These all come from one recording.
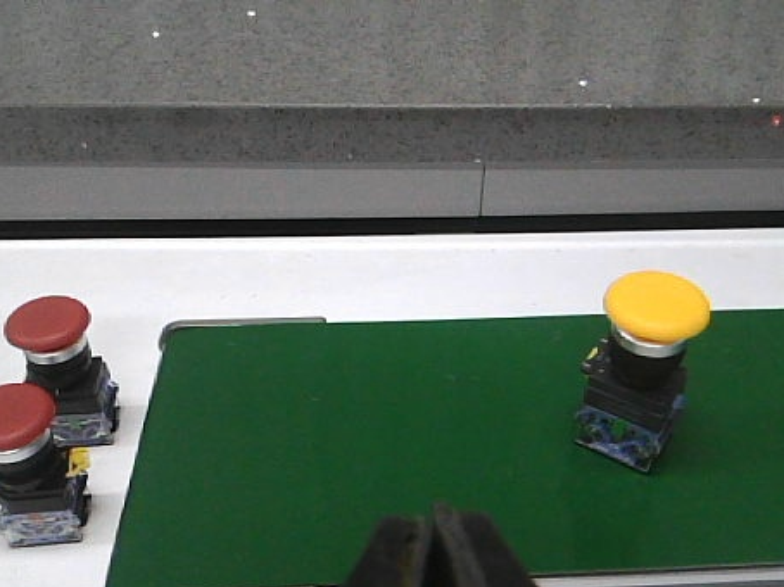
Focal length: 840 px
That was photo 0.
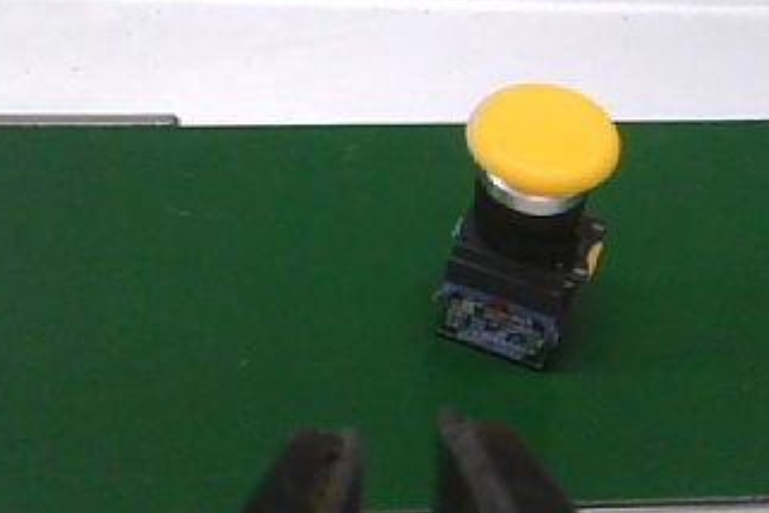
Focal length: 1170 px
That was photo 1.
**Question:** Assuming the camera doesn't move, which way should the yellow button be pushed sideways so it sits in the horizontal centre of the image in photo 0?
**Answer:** Left.

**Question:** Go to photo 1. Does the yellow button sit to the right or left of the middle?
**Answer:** Right.

